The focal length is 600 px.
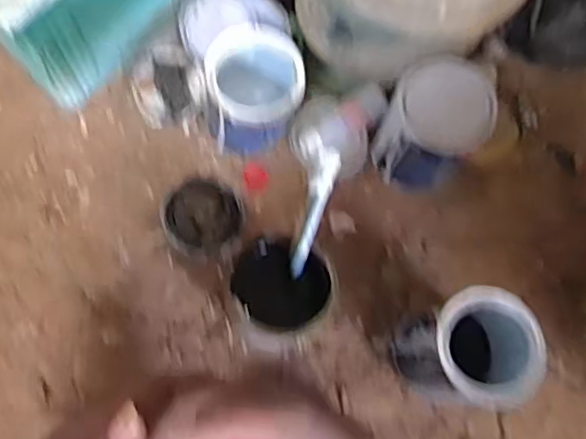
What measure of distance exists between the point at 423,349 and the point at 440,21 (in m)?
0.34

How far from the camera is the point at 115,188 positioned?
747 millimetres

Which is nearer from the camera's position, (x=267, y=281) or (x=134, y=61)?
(x=267, y=281)

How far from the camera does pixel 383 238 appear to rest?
0.79m

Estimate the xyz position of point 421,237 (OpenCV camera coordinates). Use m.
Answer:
(0.162, 0.023, 0.802)

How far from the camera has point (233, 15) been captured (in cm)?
74.6

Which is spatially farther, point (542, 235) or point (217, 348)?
point (542, 235)

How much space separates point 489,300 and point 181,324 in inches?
13.73

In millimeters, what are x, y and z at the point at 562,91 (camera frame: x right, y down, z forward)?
(379, -183, 921)

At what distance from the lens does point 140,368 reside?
707mm

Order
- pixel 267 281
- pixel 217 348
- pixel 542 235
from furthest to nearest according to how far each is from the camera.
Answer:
pixel 542 235 → pixel 217 348 → pixel 267 281

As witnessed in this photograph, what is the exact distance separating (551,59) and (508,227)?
10.27 inches

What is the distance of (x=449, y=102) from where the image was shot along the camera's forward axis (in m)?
0.70

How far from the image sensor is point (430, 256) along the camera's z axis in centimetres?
79.6

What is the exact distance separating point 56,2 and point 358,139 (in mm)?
414

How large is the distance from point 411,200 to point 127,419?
624mm

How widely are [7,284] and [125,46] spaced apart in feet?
1.10

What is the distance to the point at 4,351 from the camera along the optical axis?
2.260 ft

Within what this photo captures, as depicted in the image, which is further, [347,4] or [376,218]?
[376,218]

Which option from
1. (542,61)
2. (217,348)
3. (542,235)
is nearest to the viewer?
(217,348)

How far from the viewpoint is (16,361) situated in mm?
689

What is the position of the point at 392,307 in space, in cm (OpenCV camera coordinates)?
(12.0, 11.0, 76.7)

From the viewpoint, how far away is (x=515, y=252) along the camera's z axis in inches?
31.40
